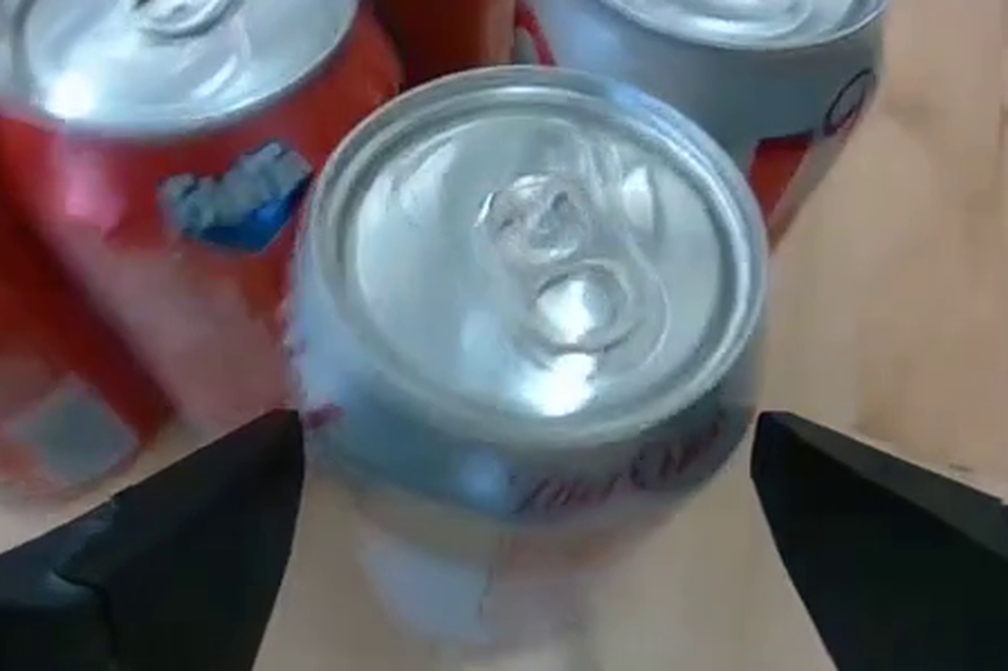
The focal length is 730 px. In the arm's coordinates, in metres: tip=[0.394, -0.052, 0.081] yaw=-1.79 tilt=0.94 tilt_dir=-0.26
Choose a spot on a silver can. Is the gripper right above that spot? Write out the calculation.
Silver can: at (528, 331)
Going straight down, the gripper lands at: (534, 441)
Gap right in the picture ≈ -0.005 m
Gap up in the picture ≈ 0.001 m
Picture right, in the arm's axes = (cos(yaw), sin(yaw)) = (cos(-1.79), sin(-1.79)) = (-0.217, -0.976)
Picture up, in the arm's axes = (-sin(yaw), cos(yaw)) = (0.976, -0.217)
Move = gap right × picture right + gap up × picture up = -0.005 × (-0.217, -0.976) + 0.001 × (0.976, -0.217) = (0.002, 0.005) m
Goal = tip + move = (0.394, -0.052) + (0.002, 0.005) = (0.396, -0.047) m
Distance to move = √(0.002² + 0.005²) = 0.005 m
Lined up (within 0.02 m)? 0.005 < 0.02, so yes
